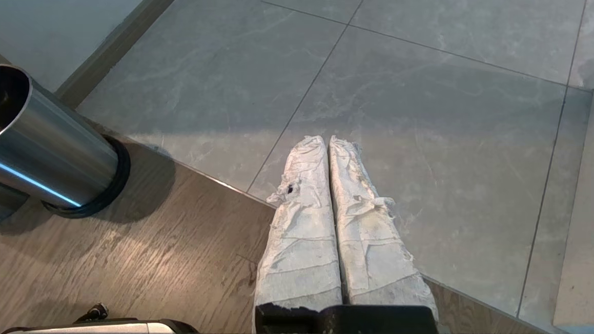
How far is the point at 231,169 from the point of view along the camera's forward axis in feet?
2.671

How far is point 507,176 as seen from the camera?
0.745m

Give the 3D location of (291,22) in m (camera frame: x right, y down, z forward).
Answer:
(-0.019, -0.448, 1.026)

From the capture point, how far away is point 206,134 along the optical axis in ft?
2.842

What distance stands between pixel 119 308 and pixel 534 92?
1.105 meters

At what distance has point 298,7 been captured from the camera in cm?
105.5

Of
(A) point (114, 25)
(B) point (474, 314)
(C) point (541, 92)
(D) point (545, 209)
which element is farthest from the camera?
(A) point (114, 25)

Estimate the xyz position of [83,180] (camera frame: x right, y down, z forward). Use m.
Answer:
(-0.474, 0.029, 0.728)

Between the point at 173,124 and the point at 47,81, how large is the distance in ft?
1.106

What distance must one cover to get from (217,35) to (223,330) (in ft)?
2.733

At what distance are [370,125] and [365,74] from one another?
0.170 metres

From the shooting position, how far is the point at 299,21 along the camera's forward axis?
3.363 ft

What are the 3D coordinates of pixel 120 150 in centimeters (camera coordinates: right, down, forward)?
(-44.7, -4.2, 83.3)

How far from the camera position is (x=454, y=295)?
2.120 ft

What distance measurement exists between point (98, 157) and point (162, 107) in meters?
0.236

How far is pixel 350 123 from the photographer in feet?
2.764

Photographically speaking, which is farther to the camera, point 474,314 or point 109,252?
point 109,252

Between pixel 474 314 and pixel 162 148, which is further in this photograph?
pixel 162 148

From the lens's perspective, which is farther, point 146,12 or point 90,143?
point 146,12

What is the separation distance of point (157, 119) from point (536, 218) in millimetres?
948

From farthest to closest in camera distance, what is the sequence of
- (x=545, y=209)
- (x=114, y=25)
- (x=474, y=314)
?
(x=114, y=25), (x=545, y=209), (x=474, y=314)

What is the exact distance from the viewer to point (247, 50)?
38.86 inches

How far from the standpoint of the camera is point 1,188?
770 millimetres
